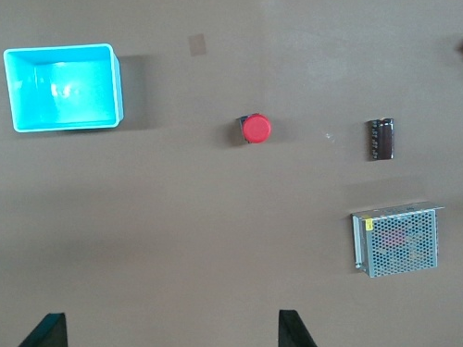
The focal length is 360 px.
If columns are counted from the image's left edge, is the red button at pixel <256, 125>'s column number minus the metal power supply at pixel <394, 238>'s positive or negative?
negative
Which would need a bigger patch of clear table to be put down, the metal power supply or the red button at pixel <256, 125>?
the metal power supply
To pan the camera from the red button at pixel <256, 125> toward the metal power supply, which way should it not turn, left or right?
left
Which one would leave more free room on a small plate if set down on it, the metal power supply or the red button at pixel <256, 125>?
the red button
